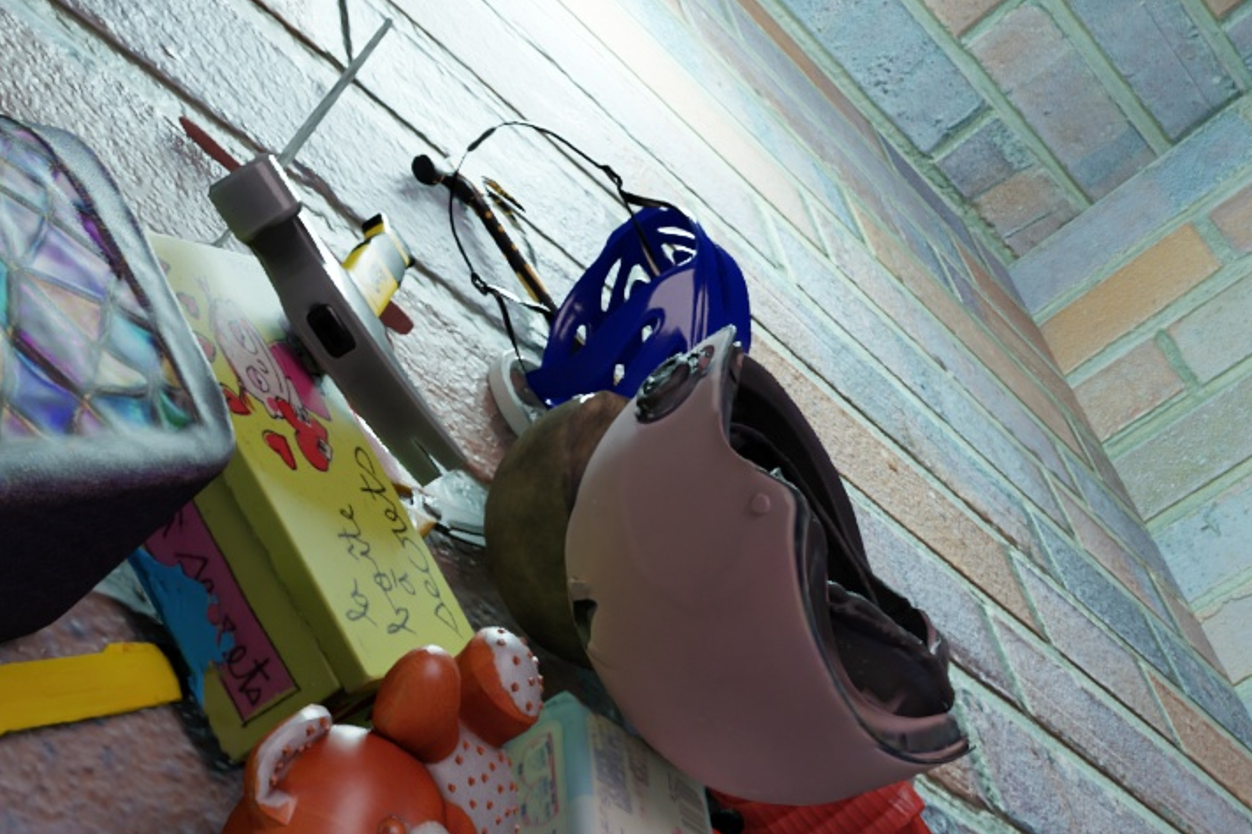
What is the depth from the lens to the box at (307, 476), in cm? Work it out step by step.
Edges: (150, 238), (368, 704)
True size across the view ≈ 22.4 cm
Size in pixels = √((368 - 150)² + (704 - 238)²) = 514 px
Focal length ≈ 1610 px
Distance from the camera = focal length × true size / size in pixels = 1610 × 22.4 / 514 = 70.2 cm
